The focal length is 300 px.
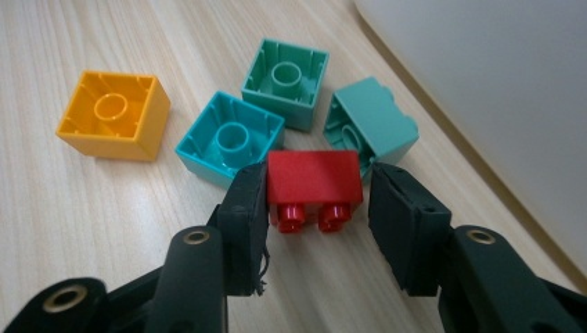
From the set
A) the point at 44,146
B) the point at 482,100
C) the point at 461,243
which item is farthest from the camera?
the point at 44,146

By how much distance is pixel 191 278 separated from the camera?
5.6cm

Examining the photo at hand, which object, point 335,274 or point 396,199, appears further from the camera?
point 335,274

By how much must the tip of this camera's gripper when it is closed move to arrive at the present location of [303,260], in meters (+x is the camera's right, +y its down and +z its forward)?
(-0.004, 0.029, 0.008)

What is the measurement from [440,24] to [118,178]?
0.149 m

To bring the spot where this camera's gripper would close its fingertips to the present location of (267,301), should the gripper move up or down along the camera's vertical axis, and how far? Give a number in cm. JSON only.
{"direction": "down", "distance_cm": 4.3}

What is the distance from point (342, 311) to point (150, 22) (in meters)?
0.178

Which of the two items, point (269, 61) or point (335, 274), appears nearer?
point (335, 274)

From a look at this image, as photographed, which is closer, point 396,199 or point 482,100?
point 396,199

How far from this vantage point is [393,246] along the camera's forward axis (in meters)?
0.083

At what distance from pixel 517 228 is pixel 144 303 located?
0.471 ft

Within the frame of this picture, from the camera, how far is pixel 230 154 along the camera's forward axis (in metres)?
0.116

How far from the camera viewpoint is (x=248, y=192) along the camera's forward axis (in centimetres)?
7.9

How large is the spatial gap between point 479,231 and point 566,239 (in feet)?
0.240

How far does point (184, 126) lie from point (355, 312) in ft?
0.360

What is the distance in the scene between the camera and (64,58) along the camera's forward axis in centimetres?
15.7

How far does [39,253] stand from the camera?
0.118 metres

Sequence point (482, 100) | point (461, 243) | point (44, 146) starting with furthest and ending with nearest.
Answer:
point (44, 146) > point (482, 100) > point (461, 243)

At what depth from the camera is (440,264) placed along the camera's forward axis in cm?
7.3

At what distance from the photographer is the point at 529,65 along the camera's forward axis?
0.310 ft

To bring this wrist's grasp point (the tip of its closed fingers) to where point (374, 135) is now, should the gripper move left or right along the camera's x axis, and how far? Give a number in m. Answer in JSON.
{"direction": "right", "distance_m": 0.021}

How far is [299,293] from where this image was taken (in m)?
0.115

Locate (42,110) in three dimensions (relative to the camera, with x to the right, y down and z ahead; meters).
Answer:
(-0.121, -0.027, 0.144)

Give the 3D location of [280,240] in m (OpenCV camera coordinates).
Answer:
(-0.005, 0.030, 0.123)

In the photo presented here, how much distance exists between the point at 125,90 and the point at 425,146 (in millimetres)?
139

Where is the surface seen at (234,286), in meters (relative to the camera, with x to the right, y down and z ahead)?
(-0.015, 0.030, 0.076)

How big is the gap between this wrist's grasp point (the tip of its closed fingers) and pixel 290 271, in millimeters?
35
